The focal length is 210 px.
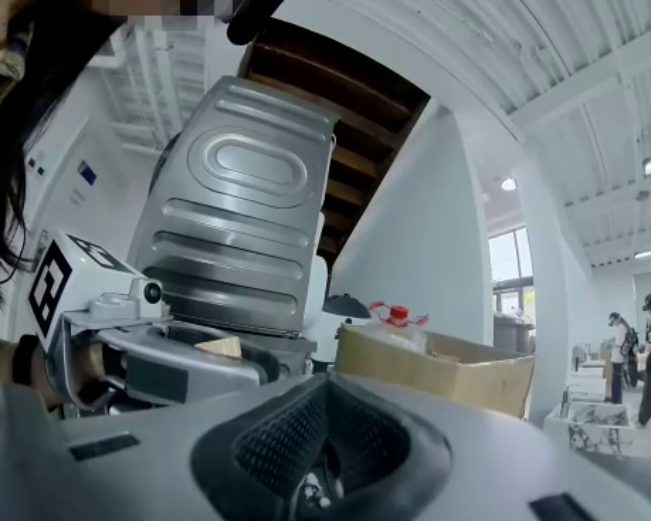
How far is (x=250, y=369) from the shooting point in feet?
0.321

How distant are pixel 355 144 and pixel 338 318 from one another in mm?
1297

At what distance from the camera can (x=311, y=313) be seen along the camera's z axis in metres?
0.594

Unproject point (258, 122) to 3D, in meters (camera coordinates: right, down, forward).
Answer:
(-0.216, -0.444, 0.615)

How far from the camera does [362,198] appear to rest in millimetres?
1809

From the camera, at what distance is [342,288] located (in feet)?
6.356

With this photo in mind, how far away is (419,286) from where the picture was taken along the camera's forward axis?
118.3 centimetres

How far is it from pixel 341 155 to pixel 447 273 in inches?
45.04

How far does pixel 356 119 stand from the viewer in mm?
1409

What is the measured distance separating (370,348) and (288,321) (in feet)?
0.929

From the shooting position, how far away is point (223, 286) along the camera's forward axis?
49.1cm

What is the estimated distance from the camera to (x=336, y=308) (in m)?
1.301

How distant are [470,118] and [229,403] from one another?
6.276ft

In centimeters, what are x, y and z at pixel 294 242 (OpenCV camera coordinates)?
(-8.6, -5.1, 58.6)

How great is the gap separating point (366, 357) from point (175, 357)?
2.115 feet

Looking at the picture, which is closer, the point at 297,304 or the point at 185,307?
the point at 185,307

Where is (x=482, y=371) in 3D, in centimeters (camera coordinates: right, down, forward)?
(36.5, 25.6, 39.3)

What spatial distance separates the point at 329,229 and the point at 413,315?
1138 mm

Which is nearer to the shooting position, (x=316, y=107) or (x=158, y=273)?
(x=158, y=273)

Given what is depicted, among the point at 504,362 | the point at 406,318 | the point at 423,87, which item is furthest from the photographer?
the point at 423,87

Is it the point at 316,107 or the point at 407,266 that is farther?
the point at 407,266

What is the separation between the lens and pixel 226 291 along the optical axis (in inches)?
19.33

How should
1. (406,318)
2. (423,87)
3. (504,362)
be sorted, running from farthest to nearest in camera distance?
(423,87) → (406,318) → (504,362)
